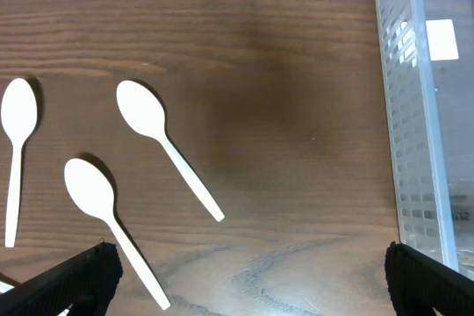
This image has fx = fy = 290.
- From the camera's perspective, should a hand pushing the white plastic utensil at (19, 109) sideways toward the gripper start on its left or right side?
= left
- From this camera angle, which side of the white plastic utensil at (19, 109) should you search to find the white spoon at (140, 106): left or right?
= right
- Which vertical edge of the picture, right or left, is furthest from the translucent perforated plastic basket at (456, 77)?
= left
